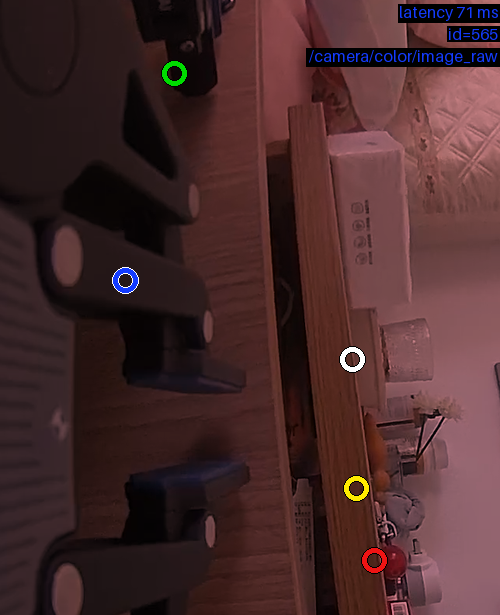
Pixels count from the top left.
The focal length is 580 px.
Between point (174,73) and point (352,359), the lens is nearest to point (174,73).
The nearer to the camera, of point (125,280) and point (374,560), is point (125,280).
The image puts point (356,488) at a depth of 0.28m.
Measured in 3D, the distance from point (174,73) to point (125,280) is 0.15m.
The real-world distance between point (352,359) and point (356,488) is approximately 0.07m.
